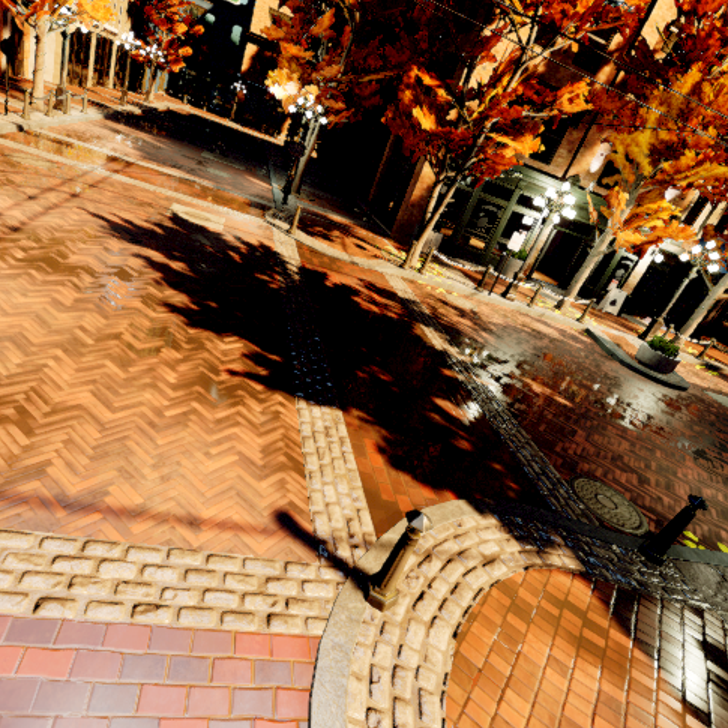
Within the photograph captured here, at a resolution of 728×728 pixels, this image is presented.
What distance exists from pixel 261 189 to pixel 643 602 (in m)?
18.2

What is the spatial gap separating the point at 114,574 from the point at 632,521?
6085mm

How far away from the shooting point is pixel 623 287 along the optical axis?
69.9 ft

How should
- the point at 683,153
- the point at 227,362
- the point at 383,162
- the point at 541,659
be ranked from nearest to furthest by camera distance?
1. the point at 541,659
2. the point at 227,362
3. the point at 683,153
4. the point at 383,162

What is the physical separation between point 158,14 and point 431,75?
110ft

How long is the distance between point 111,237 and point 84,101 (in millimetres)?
15445

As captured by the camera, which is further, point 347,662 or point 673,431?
point 673,431

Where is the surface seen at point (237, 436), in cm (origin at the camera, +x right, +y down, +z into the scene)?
(-133, 76, 493)

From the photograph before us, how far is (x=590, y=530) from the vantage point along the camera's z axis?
18.3 feet

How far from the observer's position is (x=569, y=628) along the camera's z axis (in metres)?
4.28

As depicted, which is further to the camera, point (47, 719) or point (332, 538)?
point (332, 538)

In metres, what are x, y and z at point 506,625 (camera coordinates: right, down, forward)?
(1.17, 2.18, 4.05)

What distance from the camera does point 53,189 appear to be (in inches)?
387

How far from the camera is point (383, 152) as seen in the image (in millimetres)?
23210

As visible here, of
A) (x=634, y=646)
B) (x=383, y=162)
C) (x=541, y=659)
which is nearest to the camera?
(x=541, y=659)

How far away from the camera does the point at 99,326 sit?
580 centimetres

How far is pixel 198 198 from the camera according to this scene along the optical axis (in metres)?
13.7

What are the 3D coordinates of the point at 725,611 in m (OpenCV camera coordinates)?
(3.69, 2.55, 5.16)

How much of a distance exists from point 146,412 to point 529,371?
806 centimetres

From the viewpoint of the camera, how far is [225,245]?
10698 millimetres

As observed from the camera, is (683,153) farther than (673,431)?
Yes

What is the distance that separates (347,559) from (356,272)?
9.53 meters

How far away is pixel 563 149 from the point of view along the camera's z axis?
59.2 ft
